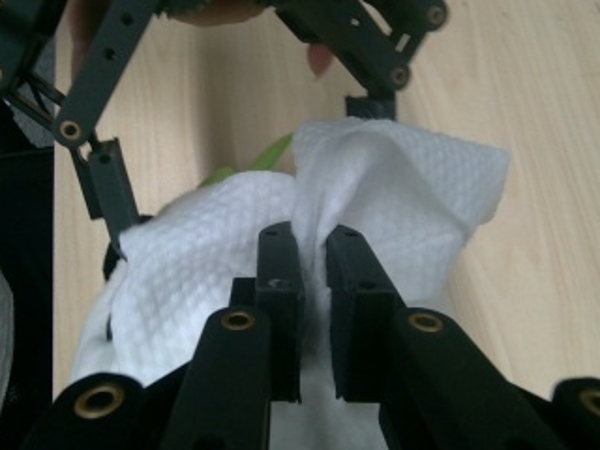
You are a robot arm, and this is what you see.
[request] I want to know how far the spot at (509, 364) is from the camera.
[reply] 211 millimetres
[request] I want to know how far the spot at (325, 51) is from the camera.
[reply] 140 millimetres
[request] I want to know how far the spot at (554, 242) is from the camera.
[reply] 229 millimetres
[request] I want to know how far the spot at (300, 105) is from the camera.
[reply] 244 millimetres
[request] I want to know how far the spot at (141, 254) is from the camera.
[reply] 84 millimetres
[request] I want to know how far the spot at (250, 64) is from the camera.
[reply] 249 millimetres
